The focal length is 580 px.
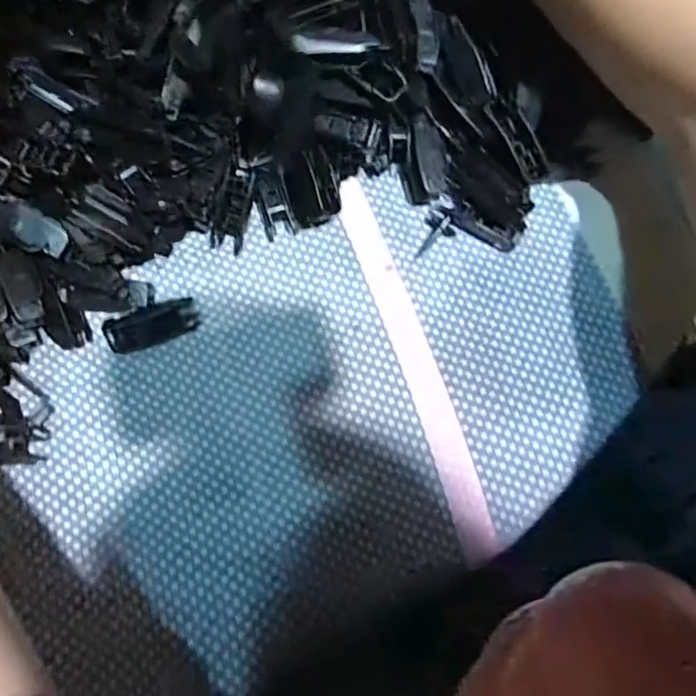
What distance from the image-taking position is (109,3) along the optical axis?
230 millimetres

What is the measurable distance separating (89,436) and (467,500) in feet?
0.636

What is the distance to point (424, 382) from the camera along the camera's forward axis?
318 mm

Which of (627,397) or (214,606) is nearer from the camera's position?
(214,606)

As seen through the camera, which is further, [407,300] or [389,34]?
[407,300]

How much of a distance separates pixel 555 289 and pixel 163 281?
0.217m

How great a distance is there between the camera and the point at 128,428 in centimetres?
30.5

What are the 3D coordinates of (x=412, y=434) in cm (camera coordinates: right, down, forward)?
(3.2, 4.2, 31.4)

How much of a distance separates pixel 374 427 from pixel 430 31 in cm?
20.8

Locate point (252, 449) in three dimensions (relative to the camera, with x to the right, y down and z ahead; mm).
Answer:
(-50, 50, 309)

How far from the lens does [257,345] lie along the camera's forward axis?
0.314m

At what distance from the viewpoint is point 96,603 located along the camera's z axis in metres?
0.292

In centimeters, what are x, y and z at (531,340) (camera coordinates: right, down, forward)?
(9.8, -0.6, 32.6)

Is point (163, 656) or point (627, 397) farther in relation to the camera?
point (627, 397)

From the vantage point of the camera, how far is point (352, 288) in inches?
12.66

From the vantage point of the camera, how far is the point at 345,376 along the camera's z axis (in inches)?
12.42

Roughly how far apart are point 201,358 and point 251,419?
42 millimetres

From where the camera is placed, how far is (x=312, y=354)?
1.035ft

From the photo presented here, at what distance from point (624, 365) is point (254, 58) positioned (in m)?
0.250

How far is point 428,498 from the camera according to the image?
0.311 metres

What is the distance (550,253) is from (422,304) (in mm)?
79
